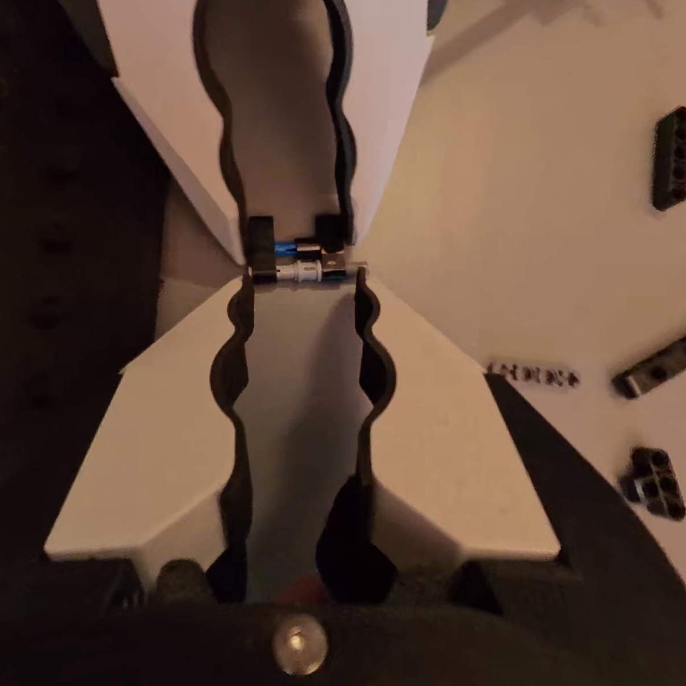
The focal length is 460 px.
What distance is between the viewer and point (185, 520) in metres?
0.065

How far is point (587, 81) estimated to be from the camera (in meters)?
0.186

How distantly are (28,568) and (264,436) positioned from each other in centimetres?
9.3

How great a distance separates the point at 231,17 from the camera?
0.164m

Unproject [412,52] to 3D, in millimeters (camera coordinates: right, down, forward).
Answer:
(16, -71, 110)

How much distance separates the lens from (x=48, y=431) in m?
0.120

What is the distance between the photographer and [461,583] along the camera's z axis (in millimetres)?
68

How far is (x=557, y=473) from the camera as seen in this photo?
77 mm

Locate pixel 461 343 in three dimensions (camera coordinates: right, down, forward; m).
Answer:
(0.040, -0.001, 0.165)

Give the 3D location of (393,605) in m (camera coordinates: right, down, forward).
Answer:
(0.005, 0.030, 0.055)

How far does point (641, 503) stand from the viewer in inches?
6.58

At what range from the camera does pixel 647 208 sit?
184 millimetres

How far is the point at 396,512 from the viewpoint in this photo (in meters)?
0.071
